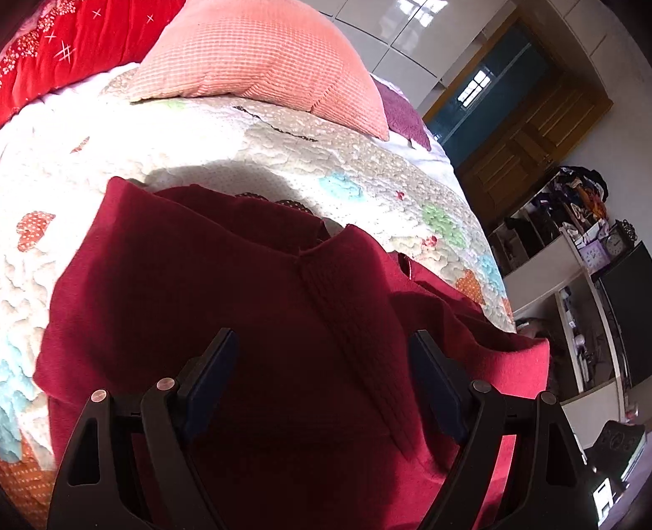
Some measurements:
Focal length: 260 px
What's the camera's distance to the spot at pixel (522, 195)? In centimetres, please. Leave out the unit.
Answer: 176.4
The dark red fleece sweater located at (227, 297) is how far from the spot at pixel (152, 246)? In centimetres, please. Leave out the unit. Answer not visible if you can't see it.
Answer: 5.5
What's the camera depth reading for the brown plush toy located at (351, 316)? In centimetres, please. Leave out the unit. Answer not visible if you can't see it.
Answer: not visible
